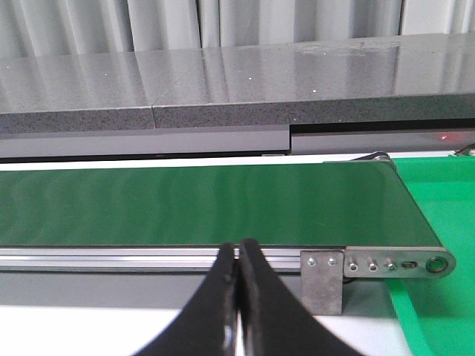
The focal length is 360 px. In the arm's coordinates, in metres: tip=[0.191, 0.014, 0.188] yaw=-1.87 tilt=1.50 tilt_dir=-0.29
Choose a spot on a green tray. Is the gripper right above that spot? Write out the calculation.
Green tray: at (434, 308)
Going straight down, the gripper lands: below the image
Offset right in the image: about 0.155 m
Offset up in the image: about 0.145 m
Image right, in the arm's axes = (cos(yaw), sin(yaw)) = (cos(-1.87), sin(-1.87)) = (-0.295, -0.956)
Image up, in the arm's axes = (-sin(yaw), cos(yaw)) = (0.956, -0.295)
Move = offset right * image right + offset up * image up = 0.155 * (-0.295, -0.956) + 0.145 * (0.956, -0.295) = (0.093, -0.191) m
Target = tip + move = (0.191, 0.014) + (0.093, -0.191) = (0.284, -0.177) m
Length of the move = sqrt(0.093^2 + (-0.191)^2) = 0.212 m
Lined up (within 0.02 m)? 0.212 >= 0.02, so no
